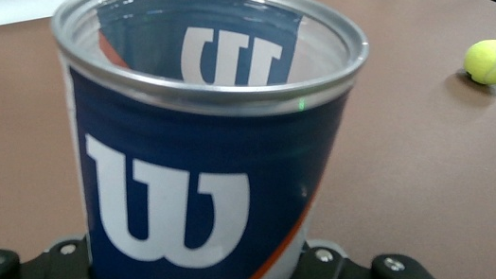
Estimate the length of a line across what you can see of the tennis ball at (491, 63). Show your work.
Real size ≈ 6.2 cm
Edges: (491, 40), (491, 83)
Size in pixels = 83 - 40 = 43 px
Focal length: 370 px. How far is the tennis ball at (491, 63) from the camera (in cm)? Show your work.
Depth = focal length × real size / size in pixels = 370 × 6.2 / 43 = 53.3 cm
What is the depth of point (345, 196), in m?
0.333
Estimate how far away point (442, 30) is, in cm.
67.6
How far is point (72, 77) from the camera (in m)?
0.082
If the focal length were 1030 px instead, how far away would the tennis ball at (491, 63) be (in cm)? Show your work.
Depth = focal length × real size / size in pixels = 1030 × 6.2 / 43 = 148.5 cm
